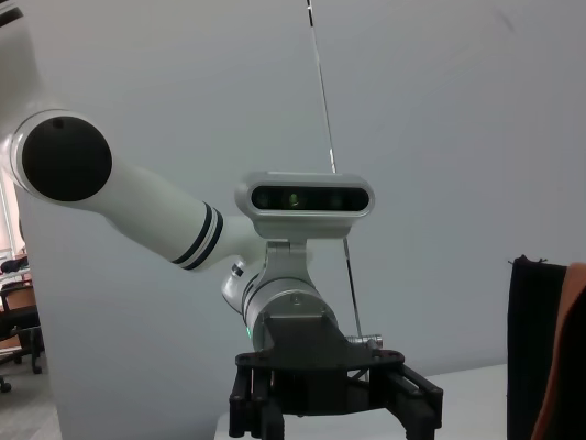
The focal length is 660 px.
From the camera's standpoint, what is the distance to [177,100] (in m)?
0.835

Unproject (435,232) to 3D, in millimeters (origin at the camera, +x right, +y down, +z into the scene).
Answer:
(184, 16, 861)

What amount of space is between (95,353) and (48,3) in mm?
435

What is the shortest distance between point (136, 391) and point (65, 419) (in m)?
0.098

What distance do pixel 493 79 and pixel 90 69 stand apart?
50.1cm

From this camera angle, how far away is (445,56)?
0.844 metres

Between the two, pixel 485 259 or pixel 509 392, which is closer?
pixel 509 392

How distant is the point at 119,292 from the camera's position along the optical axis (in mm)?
844

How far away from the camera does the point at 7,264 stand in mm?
5035

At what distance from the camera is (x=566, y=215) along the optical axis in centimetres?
86.4

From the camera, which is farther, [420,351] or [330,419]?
[420,351]

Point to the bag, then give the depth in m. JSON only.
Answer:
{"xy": [573, 378], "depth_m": 0.305}

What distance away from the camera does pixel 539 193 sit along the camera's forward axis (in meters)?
0.861

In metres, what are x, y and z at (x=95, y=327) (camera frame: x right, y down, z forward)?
(-0.252, 0.137, 0.845)

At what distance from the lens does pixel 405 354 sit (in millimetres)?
869

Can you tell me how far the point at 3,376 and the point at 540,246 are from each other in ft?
14.695

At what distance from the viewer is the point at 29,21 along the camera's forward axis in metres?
0.820

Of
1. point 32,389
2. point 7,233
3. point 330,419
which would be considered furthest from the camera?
point 7,233
